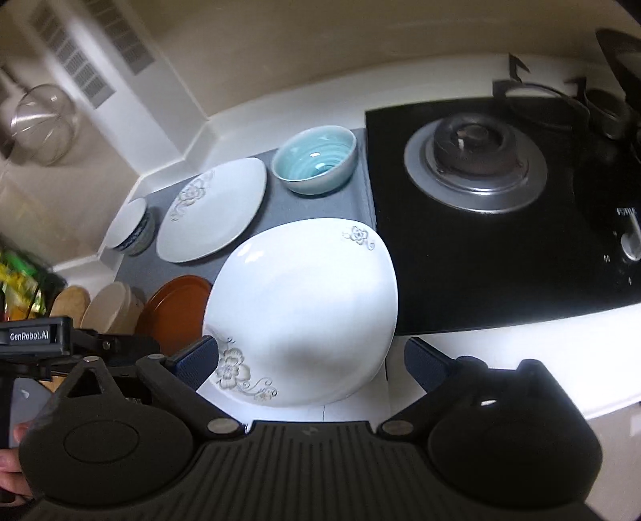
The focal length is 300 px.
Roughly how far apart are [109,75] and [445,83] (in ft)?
2.118

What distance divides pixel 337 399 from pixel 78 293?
62.8 cm

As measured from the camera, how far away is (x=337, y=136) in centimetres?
40.2

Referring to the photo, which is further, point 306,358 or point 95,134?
point 95,134

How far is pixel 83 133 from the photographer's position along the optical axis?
16.72 inches

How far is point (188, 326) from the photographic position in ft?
1.166

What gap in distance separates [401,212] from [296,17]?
0.427 m

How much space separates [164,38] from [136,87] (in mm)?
139

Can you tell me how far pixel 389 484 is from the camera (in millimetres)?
41

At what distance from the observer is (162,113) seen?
486mm

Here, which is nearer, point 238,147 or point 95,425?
point 95,425

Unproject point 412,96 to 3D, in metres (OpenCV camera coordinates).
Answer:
(0.175, -0.328, 0.467)

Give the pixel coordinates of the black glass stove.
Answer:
(501, 249)

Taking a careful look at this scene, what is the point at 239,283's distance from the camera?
34.7 centimetres

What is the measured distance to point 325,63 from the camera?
1.594ft

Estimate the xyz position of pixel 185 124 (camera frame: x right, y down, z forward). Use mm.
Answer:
(-292, -325, 550)

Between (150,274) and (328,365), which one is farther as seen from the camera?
(150,274)

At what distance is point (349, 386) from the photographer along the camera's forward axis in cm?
24.6
